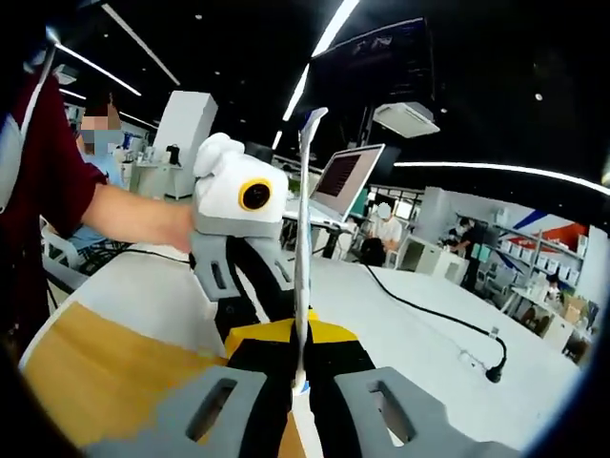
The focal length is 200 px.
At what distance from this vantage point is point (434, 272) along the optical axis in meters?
2.922

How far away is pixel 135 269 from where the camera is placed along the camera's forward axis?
22.8 centimetres

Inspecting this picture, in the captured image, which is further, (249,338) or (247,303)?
(247,303)

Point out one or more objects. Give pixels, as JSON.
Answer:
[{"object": "black cable", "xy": [430, 311]}]

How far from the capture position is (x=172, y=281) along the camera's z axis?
0.805 ft

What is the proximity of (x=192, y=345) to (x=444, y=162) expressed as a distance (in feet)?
16.414

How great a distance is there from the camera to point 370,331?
278 millimetres

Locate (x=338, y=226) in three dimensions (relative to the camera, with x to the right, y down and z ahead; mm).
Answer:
(95, -9, 508)

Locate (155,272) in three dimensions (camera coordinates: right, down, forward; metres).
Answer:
(-0.227, 0.066, 0.248)

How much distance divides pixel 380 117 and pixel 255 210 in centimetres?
393.7

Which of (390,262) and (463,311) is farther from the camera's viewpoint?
(390,262)

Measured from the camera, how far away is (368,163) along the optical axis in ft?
1.693

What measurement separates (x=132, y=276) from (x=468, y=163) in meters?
4.955

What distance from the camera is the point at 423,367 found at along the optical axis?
196 millimetres

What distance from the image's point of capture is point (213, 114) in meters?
3.840

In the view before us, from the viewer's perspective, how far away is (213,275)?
0.126m

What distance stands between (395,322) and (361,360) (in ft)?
1.034

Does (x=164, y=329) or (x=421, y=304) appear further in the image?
(x=421, y=304)
